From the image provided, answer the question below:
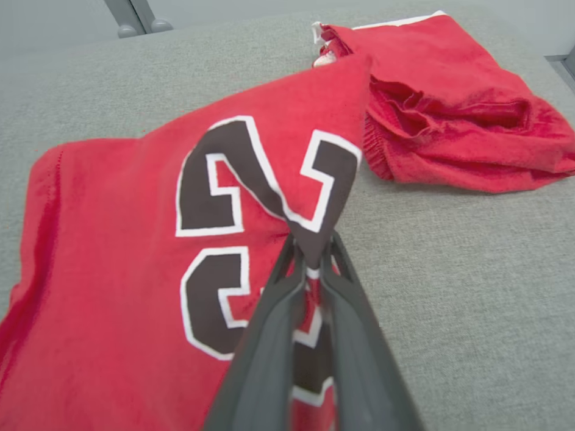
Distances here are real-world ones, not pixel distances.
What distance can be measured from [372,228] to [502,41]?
254 mm

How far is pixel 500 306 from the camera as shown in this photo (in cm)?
16.8

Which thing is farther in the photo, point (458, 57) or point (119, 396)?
point (458, 57)

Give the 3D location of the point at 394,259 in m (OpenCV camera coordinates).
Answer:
(0.067, 0.027, 0.185)

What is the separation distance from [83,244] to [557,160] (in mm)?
300

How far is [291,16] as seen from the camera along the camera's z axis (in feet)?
1.071

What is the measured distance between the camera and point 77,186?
18.2 centimetres

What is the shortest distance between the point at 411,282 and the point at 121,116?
0.859 ft

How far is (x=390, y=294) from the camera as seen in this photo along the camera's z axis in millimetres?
176

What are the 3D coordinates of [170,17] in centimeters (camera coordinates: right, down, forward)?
(-22.7, -38.4, 57.9)

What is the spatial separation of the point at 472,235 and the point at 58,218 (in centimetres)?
25.5

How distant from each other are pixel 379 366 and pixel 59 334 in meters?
0.175

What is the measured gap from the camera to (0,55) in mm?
613

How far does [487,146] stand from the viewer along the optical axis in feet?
0.607

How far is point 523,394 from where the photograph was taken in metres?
0.148

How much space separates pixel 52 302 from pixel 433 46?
316mm

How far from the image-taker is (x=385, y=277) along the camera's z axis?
7.11 inches

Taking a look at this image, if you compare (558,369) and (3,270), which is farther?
(3,270)

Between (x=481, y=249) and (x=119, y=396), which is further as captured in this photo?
(x=481, y=249)

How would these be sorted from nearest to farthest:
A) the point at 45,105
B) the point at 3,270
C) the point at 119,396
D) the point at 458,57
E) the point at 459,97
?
the point at 119,396, the point at 459,97, the point at 3,270, the point at 458,57, the point at 45,105

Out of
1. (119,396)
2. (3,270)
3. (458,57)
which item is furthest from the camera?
(458,57)

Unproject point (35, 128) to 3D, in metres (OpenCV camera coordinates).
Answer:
(-0.219, -0.075, 0.262)

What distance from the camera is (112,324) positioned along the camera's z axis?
15.5 centimetres
